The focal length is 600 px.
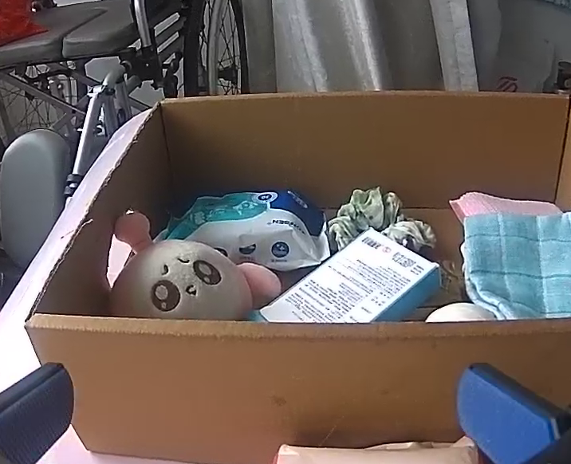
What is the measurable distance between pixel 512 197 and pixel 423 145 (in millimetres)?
99

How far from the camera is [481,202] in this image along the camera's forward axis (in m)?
0.492

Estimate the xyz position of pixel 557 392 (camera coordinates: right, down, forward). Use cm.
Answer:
(14.2, 8.4, 28.0)

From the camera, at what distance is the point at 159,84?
118.0 centimetres

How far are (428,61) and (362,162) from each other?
23.56 inches

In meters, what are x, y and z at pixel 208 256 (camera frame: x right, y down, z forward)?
(-0.054, 0.017, 0.418)

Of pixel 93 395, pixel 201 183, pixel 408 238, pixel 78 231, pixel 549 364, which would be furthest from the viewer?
pixel 201 183

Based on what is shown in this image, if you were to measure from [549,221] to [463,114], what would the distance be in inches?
5.23

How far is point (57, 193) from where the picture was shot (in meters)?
0.913

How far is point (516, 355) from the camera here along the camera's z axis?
27.0 centimetres

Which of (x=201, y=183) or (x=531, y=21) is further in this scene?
(x=531, y=21)

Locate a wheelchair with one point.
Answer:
[118, 5]

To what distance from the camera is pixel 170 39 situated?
4.344 feet

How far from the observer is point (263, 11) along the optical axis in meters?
1.332

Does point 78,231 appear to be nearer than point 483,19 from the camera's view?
Yes

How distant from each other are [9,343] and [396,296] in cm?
33.2

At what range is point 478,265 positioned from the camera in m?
0.418

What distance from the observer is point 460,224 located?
512 mm
